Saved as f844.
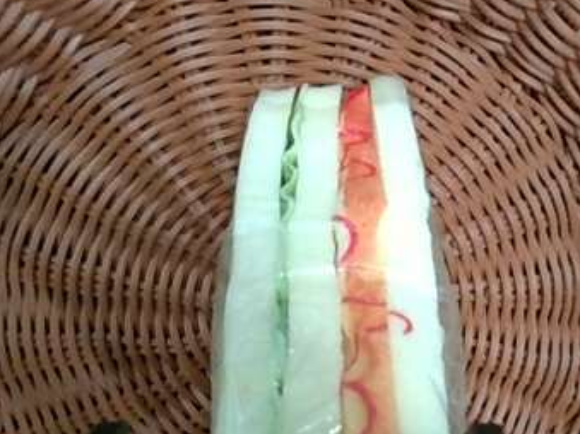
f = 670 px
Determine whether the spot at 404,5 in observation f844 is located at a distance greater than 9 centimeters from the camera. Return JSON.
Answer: {"value": true}
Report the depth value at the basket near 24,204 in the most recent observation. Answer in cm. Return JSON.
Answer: {"value_cm": 22.9}
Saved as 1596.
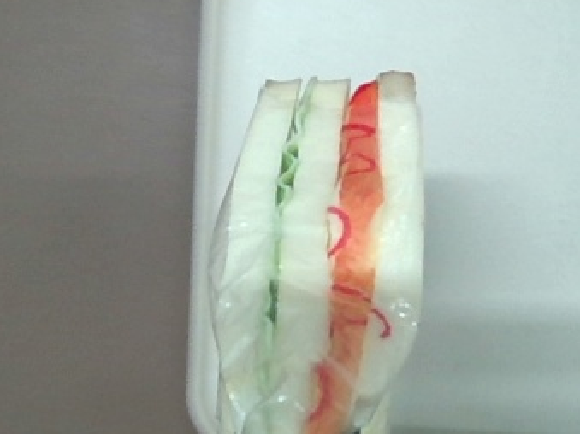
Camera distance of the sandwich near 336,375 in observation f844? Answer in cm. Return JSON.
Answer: {"value_cm": 14.0}
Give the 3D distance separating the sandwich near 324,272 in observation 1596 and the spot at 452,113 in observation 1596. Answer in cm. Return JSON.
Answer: {"value_cm": 21.8}
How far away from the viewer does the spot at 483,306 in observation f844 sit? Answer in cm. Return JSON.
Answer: {"value_cm": 22.6}
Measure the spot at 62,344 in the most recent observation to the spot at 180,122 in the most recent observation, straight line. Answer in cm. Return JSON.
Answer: {"value_cm": 13.7}
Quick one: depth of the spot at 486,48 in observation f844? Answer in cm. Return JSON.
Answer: {"value_cm": 22.2}
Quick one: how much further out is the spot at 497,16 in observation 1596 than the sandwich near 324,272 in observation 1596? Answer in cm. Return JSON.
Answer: {"value_cm": 18.8}
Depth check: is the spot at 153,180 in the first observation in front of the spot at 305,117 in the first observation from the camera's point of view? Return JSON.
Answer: {"value": false}
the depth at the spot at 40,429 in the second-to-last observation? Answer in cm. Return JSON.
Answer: {"value_cm": 23.1}
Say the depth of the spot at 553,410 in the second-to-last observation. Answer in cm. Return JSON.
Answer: {"value_cm": 23.1}
